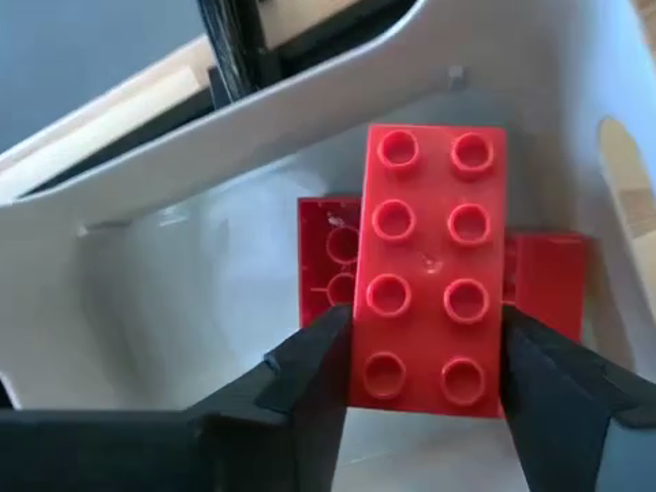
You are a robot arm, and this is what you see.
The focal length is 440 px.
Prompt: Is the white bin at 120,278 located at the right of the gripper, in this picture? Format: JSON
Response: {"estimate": false}

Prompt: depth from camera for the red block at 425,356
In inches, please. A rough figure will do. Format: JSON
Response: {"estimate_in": 4}

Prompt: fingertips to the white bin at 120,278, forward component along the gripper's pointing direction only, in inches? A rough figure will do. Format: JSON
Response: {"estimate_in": 3}

